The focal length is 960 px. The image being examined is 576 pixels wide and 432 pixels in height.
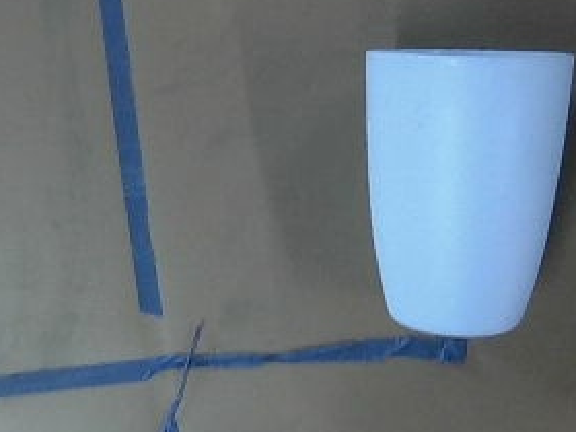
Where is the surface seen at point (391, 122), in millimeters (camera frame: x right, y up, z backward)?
(39, 35, -358)

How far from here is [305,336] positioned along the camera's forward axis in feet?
1.39

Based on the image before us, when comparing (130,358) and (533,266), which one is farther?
(130,358)

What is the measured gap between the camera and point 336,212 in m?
0.42

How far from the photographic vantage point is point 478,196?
35.1cm

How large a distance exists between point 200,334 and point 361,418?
81mm

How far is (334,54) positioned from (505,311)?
0.13 meters

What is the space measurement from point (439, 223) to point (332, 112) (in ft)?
0.28

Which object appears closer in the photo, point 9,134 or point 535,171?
point 535,171

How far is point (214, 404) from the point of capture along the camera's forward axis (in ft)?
1.39

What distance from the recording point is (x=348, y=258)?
420 mm

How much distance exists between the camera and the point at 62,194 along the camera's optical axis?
16.33 inches

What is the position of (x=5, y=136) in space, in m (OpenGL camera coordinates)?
(-0.123, 0.034, -0.412)

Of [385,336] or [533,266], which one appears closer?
[533,266]

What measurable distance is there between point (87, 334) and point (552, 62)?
0.23m

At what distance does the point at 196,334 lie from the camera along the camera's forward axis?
1.383 ft

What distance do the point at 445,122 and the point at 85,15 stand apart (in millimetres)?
165

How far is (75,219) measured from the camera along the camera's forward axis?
41.6 centimetres

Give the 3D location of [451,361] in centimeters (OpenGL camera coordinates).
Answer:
(7.2, -6.4, -42.4)

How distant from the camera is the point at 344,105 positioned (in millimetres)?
414

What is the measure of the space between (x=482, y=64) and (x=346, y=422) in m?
0.17
